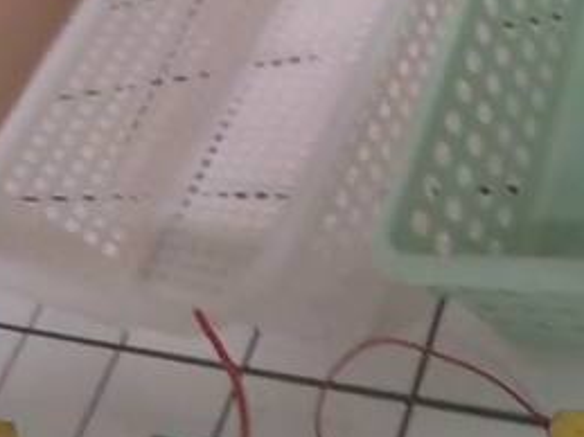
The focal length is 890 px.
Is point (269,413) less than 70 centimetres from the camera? Yes
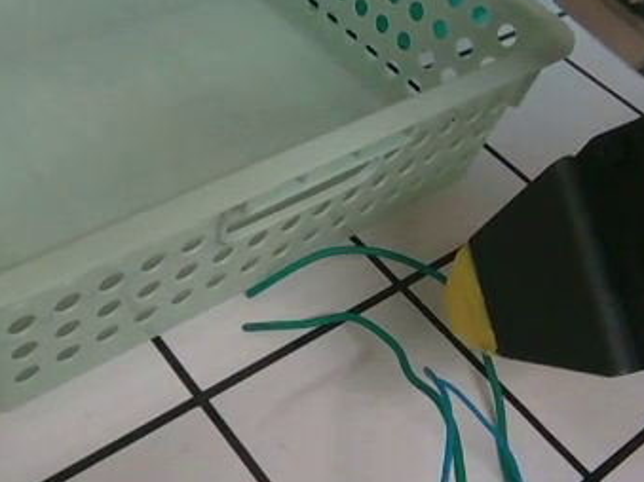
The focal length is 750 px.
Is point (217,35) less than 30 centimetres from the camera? No
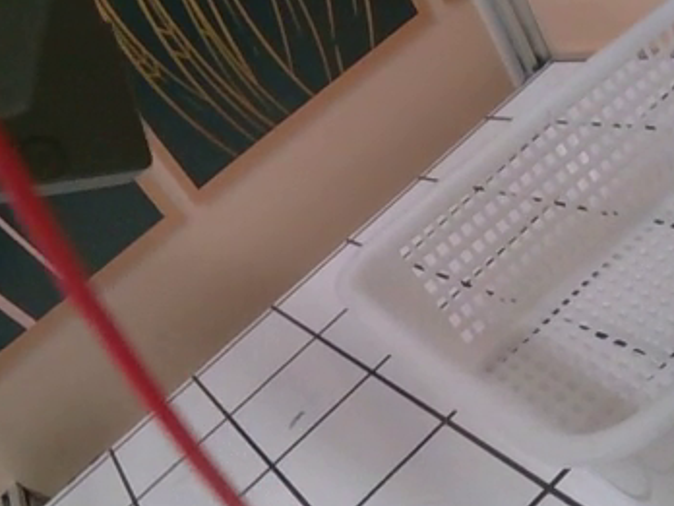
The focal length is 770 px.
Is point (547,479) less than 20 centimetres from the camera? No
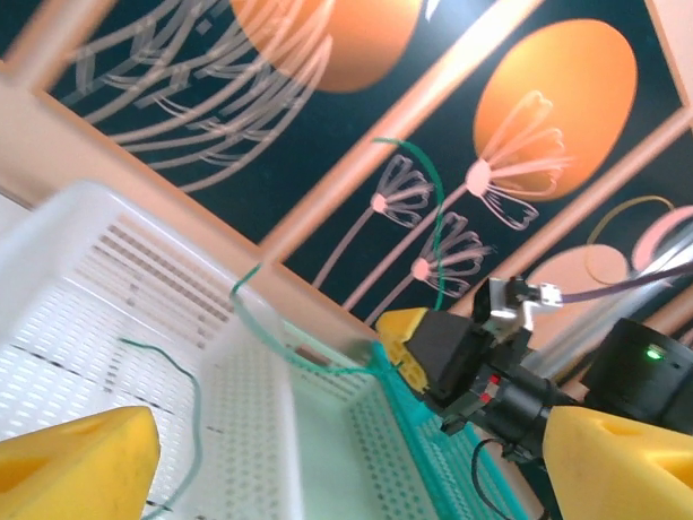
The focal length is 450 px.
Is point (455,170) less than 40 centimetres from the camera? No
